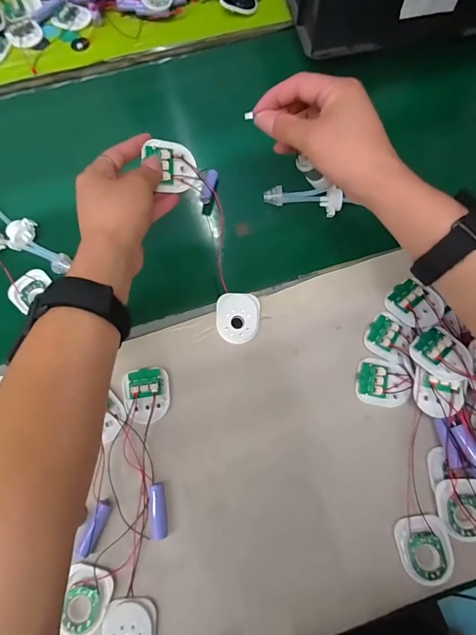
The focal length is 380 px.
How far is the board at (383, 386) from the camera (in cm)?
40.3
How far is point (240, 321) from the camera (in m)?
0.411
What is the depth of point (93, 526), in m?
0.357
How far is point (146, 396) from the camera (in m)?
0.390
